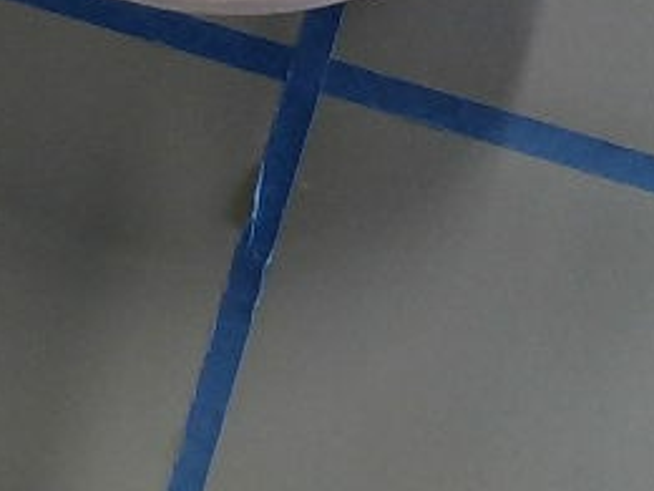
> What is the distance between the camera and the spot at pixel column 31, row 86? Tell me briefly.
The depth is 324 mm.
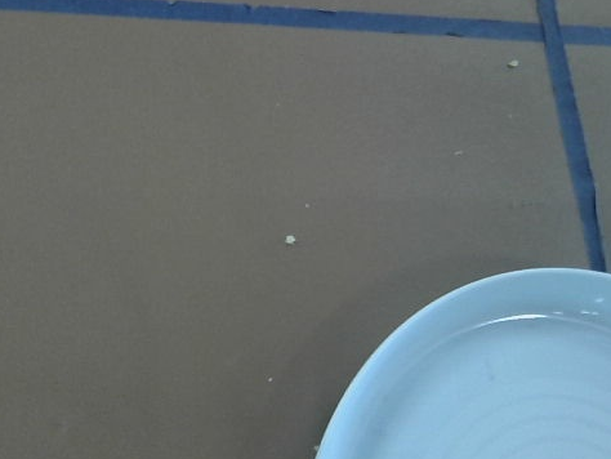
> What is the distance between the camera and the spot at pixel column 90, row 105? Tell me briefly.
The depth is 220 mm.
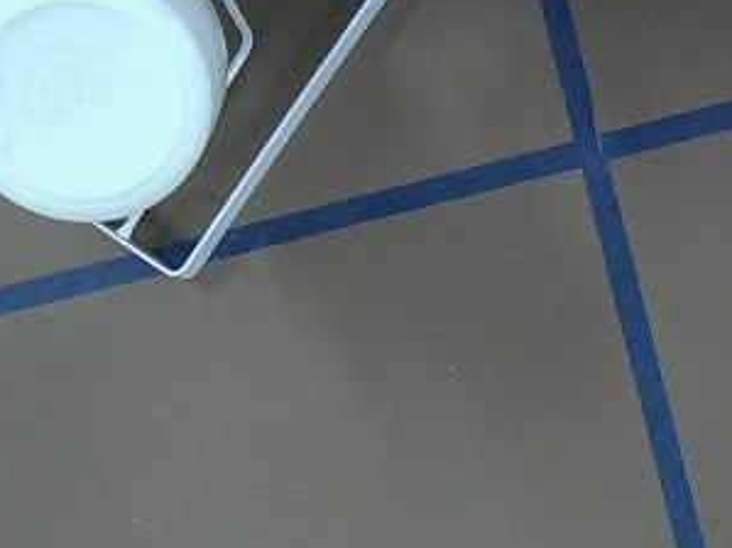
> What is the distance between the camera and the spot at pixel column 659, row 245? Tell me briefly.
The depth is 405 mm.
